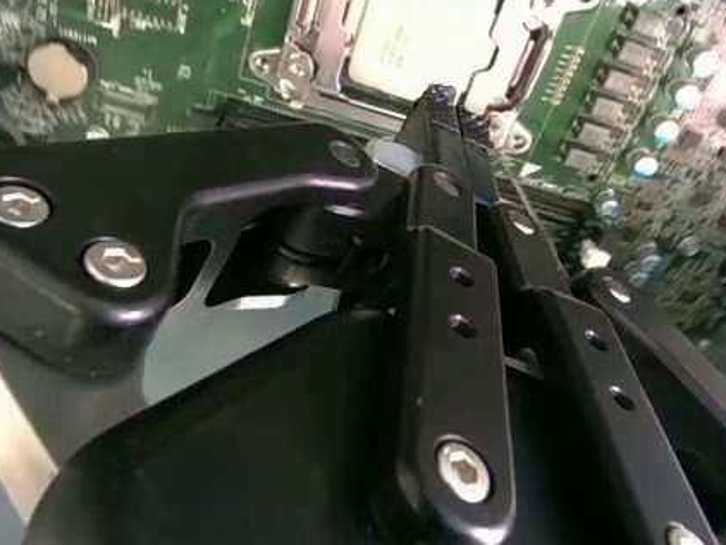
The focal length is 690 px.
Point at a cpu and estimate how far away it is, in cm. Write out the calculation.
Pixel: (420, 35)
Endpoints: (360, 14), (491, 60)
Size in pixels = √((491 − 360)² + (60 − 14)²) = 139 px
Actual size ≈ 4.5 cm
Distance from the camera = focal length × actual size / size in pixels = 690 × 4.5 / 139 = 22.3 cm
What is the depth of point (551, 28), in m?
0.22
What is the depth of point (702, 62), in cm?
22.1
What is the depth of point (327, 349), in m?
0.08
